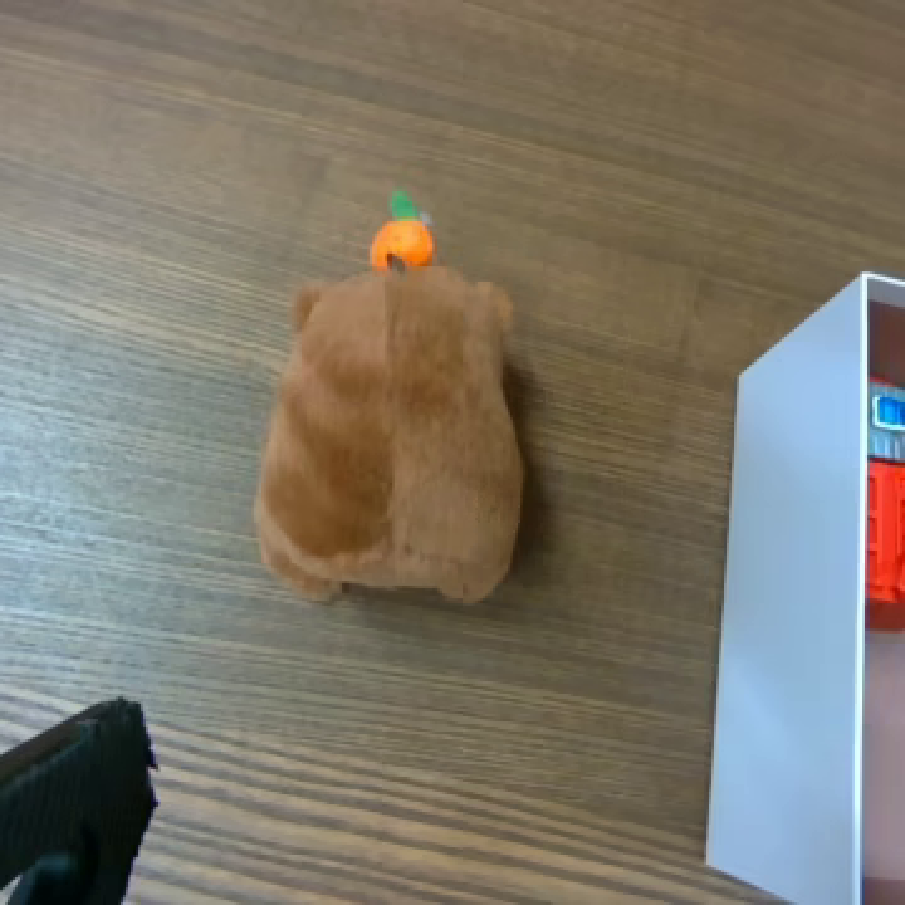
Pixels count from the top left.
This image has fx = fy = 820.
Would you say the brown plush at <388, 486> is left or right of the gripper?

Pretty sure it's left.

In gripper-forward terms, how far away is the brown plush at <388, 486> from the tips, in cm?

About 12.1 cm along the axis.

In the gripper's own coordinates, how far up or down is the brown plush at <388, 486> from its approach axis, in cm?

Move 3.1 cm down.

